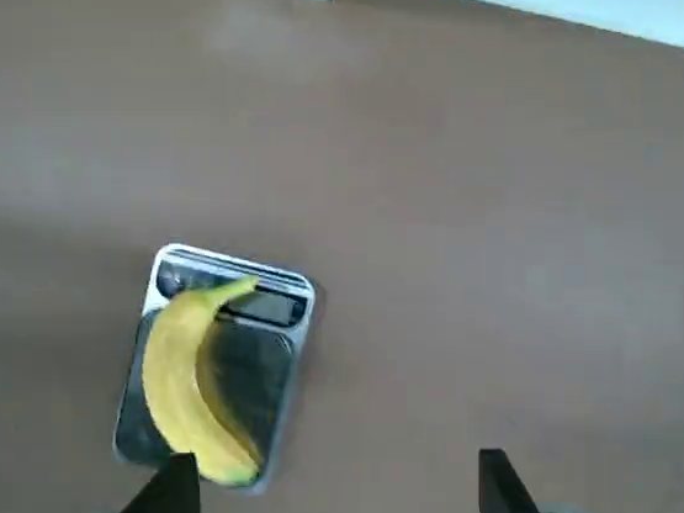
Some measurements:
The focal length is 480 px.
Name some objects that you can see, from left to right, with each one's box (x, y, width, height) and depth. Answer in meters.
digital kitchen scale: [113, 244, 203, 248]; 0.415 m
yellow banana: [142, 277, 121, 208]; 0.378 m

